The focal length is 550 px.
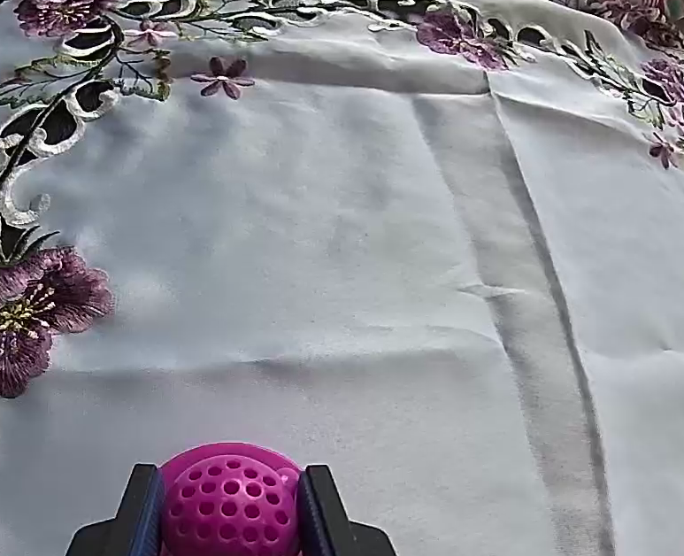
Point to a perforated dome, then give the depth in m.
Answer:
(229,522), 0.099 m

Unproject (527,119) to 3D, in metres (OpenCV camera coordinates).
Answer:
(0.101, -0.084, 0.269)

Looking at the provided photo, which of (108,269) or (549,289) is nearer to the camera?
(108,269)

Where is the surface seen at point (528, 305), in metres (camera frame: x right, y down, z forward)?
(0.072, 0.009, 0.200)

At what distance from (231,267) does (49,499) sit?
0.096 metres

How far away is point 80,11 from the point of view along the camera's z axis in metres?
0.259

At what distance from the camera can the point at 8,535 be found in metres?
0.114

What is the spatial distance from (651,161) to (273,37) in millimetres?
228

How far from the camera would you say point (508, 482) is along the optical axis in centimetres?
15.8

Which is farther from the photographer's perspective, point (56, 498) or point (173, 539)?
point (56, 498)

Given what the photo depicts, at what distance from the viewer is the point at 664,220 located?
0.842ft

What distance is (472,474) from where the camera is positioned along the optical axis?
0.157 meters

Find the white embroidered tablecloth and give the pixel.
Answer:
(331, 248)

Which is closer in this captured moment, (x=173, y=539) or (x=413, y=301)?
(x=173, y=539)

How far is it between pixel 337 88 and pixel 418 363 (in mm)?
142

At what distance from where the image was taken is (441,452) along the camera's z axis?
0.160 m

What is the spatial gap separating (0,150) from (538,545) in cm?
25.1

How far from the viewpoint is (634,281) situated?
0.223 m

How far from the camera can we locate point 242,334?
16.8 cm
